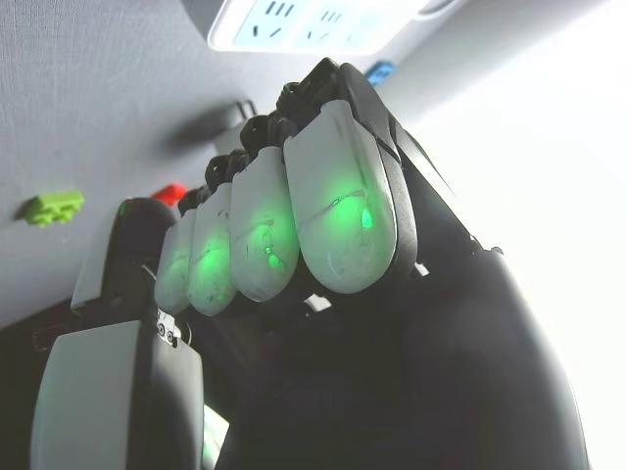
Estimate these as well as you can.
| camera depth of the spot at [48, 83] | 16.0 cm. |
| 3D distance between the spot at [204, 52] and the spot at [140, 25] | 5.7 cm. |
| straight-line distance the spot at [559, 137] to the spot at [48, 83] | 73.5 cm. |
